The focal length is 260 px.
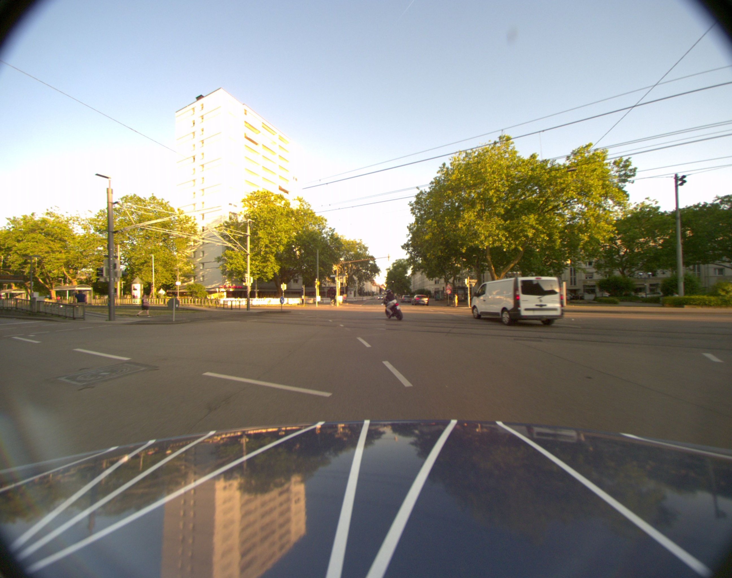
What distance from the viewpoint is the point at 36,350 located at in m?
8.29

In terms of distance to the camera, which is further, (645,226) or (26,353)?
(645,226)

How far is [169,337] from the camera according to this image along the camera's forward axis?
10.2 m

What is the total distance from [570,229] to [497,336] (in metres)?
29.0

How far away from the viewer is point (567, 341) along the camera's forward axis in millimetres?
7737

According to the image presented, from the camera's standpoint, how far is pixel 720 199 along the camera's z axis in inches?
1618

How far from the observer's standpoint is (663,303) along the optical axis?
23902 mm

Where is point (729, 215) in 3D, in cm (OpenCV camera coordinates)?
(5519, -1169, 3924)

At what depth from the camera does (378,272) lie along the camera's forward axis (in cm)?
7102

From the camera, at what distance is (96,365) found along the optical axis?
255 inches

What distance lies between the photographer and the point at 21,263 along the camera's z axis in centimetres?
5713

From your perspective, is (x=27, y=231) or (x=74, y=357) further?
(x=27, y=231)

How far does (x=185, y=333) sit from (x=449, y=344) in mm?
10717

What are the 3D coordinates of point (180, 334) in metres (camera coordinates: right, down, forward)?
(-7.91, 1.79, 10.88)

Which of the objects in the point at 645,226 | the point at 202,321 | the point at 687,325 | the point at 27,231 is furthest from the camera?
the point at 27,231

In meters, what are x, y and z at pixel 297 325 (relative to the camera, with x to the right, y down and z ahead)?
(-3.44, 1.65, 12.66)

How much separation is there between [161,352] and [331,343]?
16.6 ft

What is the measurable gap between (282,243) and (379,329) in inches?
1421

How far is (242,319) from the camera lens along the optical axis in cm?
1569

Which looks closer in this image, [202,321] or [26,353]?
[26,353]

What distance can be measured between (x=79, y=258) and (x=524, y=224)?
77665 mm

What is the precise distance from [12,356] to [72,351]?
4.51 feet

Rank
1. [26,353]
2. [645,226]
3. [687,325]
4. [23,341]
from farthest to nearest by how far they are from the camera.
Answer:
[645,226] → [687,325] → [23,341] → [26,353]
